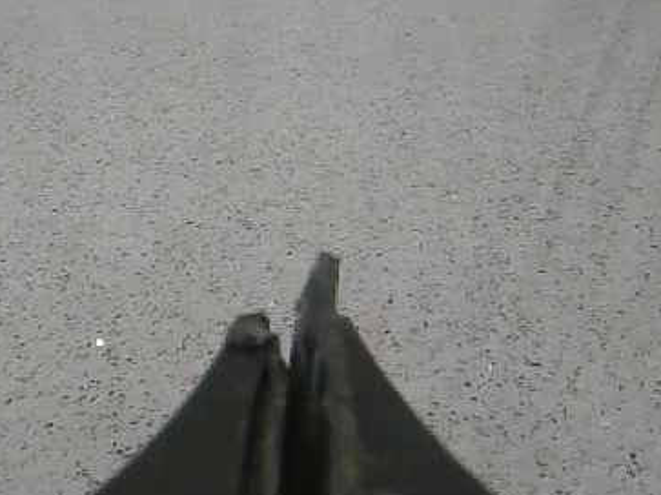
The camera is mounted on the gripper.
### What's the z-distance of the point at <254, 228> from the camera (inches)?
16.8 in

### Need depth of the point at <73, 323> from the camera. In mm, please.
370 mm

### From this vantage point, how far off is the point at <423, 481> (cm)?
8.1 cm

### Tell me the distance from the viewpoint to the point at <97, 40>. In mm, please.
618 mm

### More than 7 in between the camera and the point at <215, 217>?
yep

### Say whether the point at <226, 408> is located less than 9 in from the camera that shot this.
yep

